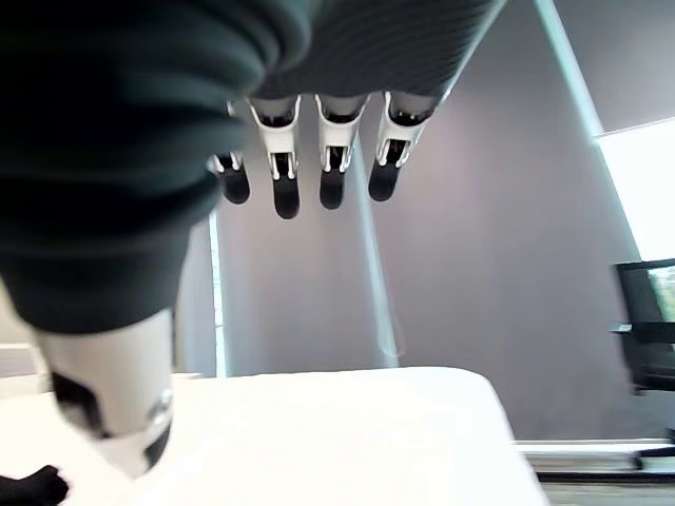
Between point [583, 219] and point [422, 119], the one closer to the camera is point [422, 119].
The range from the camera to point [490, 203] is 5.0 feet.
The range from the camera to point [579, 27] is 4.9 feet.
